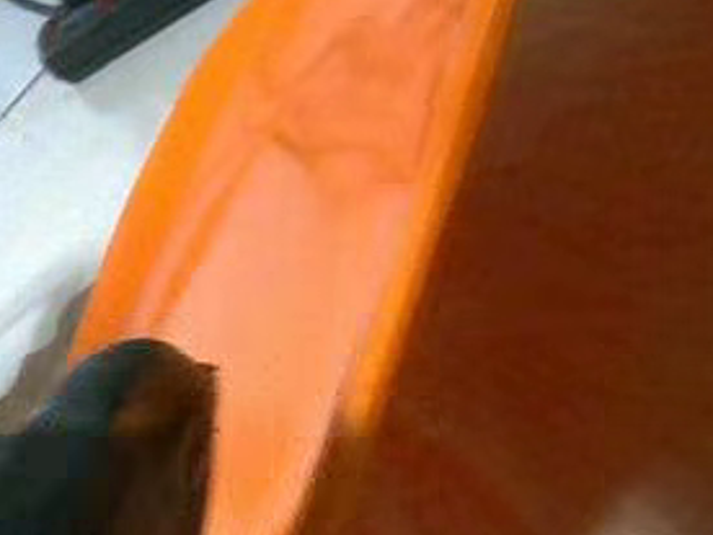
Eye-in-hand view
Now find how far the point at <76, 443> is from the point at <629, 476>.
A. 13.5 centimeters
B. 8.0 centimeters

B. 8.0 centimeters

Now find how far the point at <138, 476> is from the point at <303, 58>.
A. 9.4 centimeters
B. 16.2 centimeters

B. 16.2 centimeters

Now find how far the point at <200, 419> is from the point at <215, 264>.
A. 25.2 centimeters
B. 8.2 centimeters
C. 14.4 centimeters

C. 14.4 centimeters

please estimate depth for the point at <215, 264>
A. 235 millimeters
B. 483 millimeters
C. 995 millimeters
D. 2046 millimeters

A. 235 millimeters

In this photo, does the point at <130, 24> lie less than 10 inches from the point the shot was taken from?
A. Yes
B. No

B. No

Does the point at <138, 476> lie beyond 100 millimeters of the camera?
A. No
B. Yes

A. No

